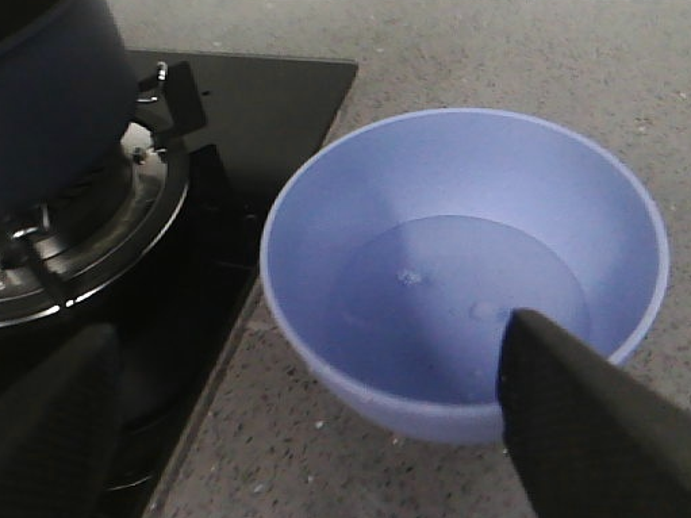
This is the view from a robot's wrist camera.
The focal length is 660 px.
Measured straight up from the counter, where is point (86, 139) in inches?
3.2
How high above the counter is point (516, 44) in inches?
0.0
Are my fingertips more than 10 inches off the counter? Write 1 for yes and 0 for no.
0
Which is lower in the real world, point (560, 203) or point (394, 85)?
point (394, 85)
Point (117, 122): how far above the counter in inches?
3.0
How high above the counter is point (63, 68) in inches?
4.7
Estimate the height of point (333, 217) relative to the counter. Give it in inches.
1.7
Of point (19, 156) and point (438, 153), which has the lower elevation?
point (438, 153)
